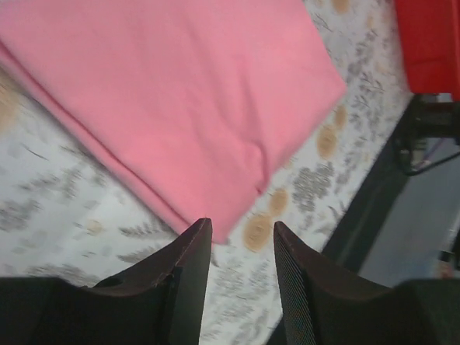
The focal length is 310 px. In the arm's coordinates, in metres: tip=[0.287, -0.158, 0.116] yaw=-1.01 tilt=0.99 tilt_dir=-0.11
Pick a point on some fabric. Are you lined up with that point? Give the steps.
Fabric: at (199, 92)
Where the gripper would land, going straight down: (154, 200)
Error right in the image ~ 0.030 m
Error up in the image ~ 0.073 m
Image right, in the arm's axes = (cos(yaw), sin(yaw)) = (cos(-1.01), sin(-1.01)) = (0.532, -0.847)
Image up, in the arm's axes = (-sin(yaw), cos(yaw)) = (0.847, 0.532)
Move = error right * image right + error up * image up = 0.030 * (0.532, -0.847) + 0.073 * (0.847, 0.532) = (0.078, 0.013) m
Goal = tip + move = (0.287, -0.158) + (0.078, 0.013) = (0.365, -0.145) m
Distance to move = sqrt(0.078**2 + 0.013**2) = 0.079 m
Lined up (within 0.02 m)? 0.079 >= 0.02, so no
